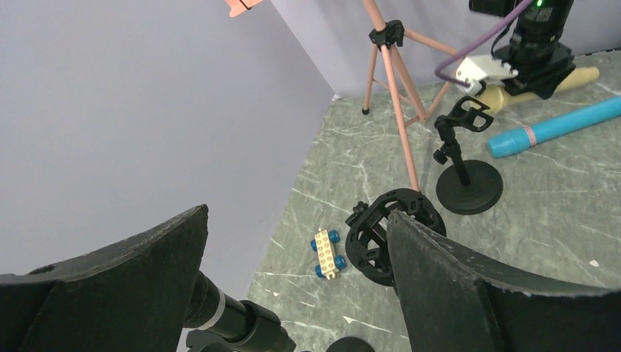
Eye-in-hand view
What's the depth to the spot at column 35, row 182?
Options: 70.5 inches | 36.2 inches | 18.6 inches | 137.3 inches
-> 18.6 inches
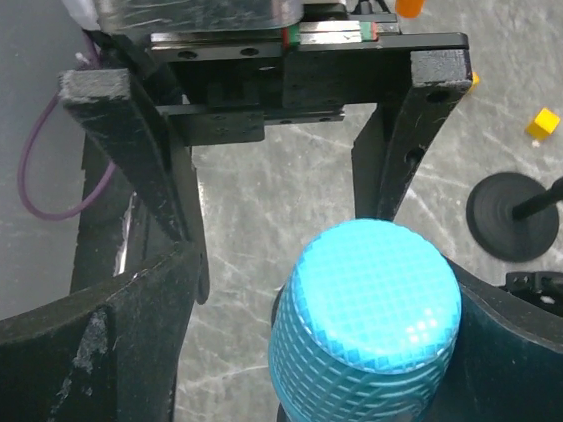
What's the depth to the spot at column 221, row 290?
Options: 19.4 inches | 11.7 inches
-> 19.4 inches
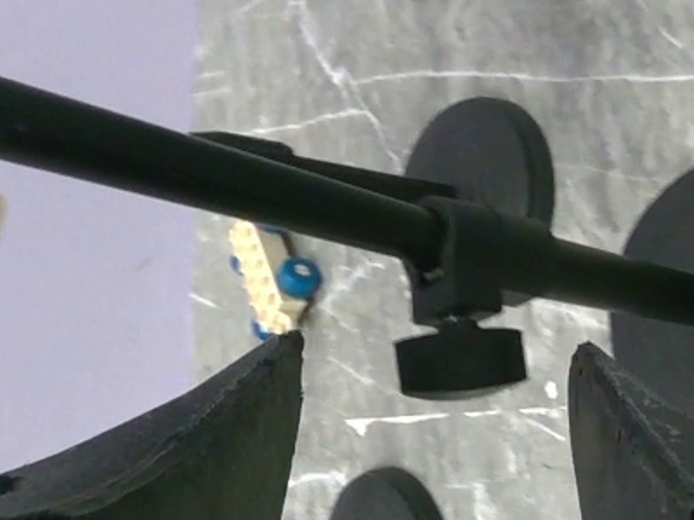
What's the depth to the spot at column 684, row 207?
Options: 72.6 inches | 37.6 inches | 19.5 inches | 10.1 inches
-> 10.1 inches
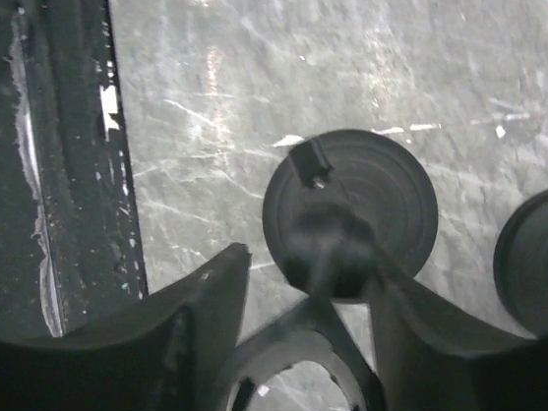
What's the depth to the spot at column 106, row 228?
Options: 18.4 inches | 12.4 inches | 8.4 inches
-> 12.4 inches
